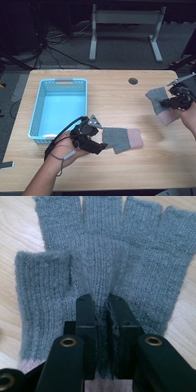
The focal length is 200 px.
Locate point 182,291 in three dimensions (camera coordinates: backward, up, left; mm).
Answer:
(-240, 3, -100)

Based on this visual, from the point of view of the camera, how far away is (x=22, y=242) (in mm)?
238

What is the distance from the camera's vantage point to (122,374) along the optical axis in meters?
0.08

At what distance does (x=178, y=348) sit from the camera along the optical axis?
0.727 ft

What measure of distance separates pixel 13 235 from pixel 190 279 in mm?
227

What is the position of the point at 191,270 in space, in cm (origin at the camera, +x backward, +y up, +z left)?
(-24.8, 2.9, -11.3)

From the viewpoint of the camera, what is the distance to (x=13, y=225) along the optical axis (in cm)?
24.4

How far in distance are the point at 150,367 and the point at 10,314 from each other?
7.59 inches

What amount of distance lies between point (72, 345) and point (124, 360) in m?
0.02

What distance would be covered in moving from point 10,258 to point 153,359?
0.22 metres

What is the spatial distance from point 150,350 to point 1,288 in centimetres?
20.5

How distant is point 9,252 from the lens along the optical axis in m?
0.23

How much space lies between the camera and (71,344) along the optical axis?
0.07 meters

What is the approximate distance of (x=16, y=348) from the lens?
8.02 inches

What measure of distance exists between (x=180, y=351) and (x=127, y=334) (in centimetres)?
17.4

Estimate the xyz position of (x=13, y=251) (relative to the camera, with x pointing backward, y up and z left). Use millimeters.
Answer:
(-234, 52, 106)

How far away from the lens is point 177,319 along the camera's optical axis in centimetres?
23.0

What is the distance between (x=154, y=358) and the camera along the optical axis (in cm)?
6.1
